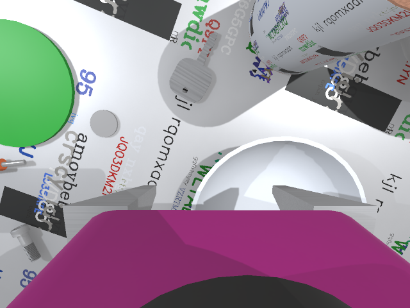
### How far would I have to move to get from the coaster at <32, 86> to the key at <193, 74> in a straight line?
about 5 inches

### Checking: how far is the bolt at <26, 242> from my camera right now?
about 8 inches

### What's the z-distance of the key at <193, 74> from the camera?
about 7 inches

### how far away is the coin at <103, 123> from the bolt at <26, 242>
about 5 inches

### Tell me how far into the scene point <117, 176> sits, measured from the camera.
about 8 inches

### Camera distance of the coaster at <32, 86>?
about 7 inches

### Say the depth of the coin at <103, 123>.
about 7 inches

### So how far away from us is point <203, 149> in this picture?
about 7 inches

